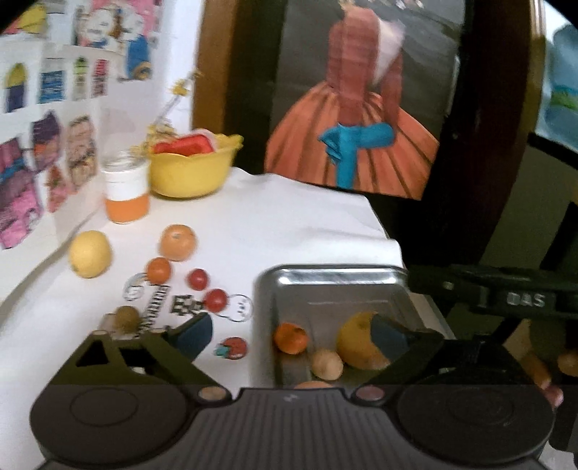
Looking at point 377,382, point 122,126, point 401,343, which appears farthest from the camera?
point 122,126

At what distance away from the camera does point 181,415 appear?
0.048 meters

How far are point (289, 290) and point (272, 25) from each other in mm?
758

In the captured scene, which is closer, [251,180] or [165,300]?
[165,300]

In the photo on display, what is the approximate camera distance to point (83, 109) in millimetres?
251

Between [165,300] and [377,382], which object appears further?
[165,300]

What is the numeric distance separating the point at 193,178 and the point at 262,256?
0.650 feet

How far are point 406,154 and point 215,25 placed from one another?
0.722 m

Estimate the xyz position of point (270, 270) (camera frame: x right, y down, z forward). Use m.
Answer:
(-0.024, 0.024, 0.317)

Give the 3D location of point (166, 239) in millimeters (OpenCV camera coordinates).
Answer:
(-153, -13, 304)

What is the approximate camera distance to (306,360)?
0.231 metres

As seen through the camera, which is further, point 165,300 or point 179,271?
point 179,271

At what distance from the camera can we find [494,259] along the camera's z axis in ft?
2.159

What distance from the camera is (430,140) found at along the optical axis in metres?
0.803

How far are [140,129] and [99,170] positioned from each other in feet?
0.532

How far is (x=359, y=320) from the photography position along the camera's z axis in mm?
229

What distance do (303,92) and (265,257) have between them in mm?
604

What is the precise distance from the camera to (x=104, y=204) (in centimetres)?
36.9

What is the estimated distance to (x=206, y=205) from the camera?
1.516 feet

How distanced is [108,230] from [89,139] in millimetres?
147

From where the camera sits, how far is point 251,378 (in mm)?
207

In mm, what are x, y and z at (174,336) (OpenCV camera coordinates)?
(-50, 37, 104)

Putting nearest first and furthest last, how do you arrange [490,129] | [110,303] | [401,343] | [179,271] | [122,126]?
1. [401,343]
2. [110,303]
3. [179,271]
4. [122,126]
5. [490,129]
